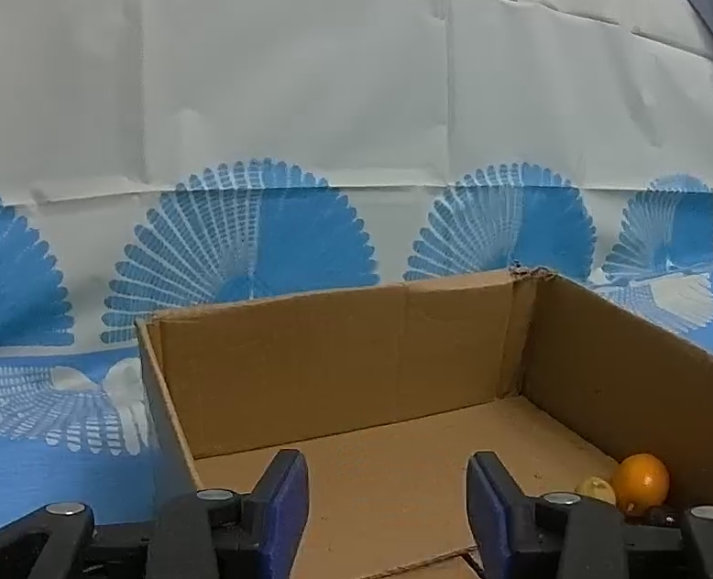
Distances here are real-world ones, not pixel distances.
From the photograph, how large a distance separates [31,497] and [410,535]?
250 mm

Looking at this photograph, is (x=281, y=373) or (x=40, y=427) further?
(x=40, y=427)

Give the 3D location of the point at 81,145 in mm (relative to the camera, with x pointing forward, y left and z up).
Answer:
(546, 237, 124)

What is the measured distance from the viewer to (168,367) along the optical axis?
388 mm

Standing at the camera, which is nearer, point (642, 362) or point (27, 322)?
point (642, 362)

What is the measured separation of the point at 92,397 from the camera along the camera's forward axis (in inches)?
20.74

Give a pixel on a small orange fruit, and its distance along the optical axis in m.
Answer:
[640, 479], 0.365 m

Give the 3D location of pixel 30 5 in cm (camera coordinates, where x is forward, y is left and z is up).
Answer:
(50.9, 28.4, 24.6)

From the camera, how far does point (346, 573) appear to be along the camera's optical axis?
33.7 cm

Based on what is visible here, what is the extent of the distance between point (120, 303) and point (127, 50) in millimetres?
222

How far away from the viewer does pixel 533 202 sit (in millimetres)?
763

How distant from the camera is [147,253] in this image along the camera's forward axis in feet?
1.890

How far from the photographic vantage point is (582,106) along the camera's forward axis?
2.588ft

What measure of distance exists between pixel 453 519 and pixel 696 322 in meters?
0.485

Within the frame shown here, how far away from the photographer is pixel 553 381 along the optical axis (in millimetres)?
478

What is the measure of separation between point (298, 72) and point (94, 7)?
0.665ft

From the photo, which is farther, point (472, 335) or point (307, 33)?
point (307, 33)

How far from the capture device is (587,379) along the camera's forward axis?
44.7 centimetres
